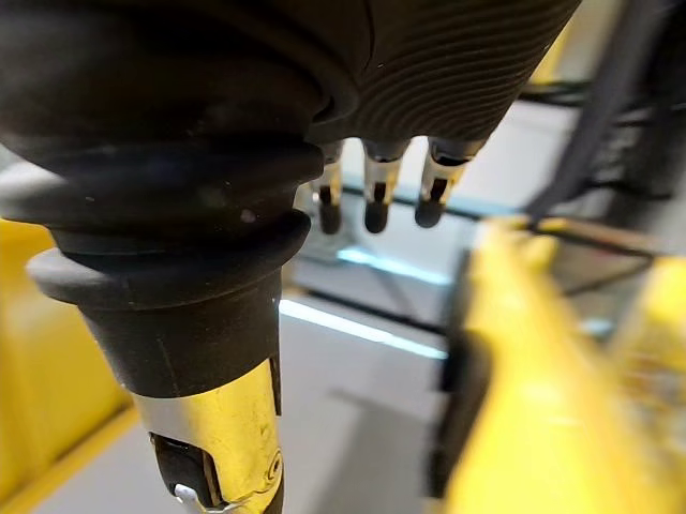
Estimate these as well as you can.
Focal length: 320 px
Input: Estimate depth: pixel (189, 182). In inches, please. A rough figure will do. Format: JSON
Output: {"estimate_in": 2}
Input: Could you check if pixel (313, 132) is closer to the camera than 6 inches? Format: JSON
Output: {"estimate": true}
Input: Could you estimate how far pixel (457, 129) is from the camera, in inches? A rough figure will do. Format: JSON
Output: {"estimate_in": 4}
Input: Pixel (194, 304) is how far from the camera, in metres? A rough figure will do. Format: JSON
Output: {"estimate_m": 0.06}
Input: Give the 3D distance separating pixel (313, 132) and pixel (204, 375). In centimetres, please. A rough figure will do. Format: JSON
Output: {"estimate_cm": 6}
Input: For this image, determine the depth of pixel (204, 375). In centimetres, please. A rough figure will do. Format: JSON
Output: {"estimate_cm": 7}
